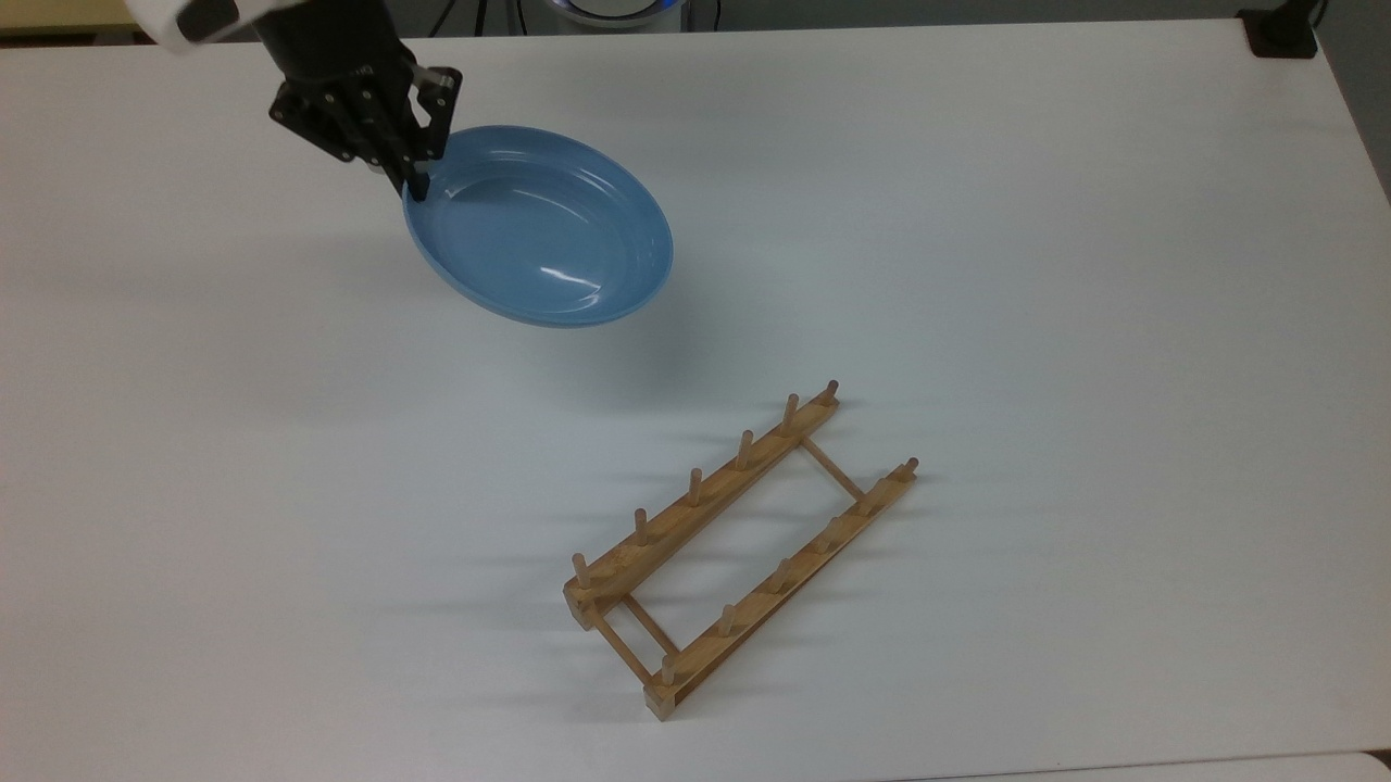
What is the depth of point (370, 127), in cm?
64.2
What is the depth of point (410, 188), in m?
0.682
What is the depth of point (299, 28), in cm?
53.9
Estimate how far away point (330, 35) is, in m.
0.547
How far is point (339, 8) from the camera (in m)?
0.541
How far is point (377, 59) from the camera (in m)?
0.576
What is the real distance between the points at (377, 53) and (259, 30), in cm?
6.4
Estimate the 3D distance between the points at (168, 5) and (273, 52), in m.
0.071
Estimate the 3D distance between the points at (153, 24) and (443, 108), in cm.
16.6
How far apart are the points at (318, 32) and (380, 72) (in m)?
0.054
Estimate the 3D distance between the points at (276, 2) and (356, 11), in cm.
4.8
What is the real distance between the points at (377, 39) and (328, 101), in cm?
6.1
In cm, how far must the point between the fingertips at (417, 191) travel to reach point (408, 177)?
2.8
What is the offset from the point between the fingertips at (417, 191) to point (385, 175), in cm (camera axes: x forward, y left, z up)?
-2.2, 1.6, 0.7
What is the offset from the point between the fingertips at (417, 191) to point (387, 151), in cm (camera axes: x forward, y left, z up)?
-3.6, 1.1, 2.0
